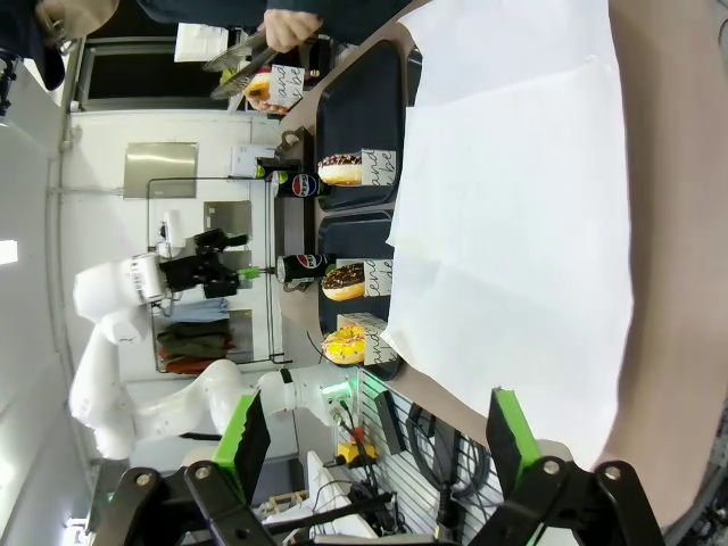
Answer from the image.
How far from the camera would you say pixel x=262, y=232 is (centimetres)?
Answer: around 382.1 centimetres
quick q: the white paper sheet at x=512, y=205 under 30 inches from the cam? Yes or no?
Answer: yes
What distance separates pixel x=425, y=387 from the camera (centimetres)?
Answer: around 55.1 centimetres
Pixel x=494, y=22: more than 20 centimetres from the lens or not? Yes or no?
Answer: yes
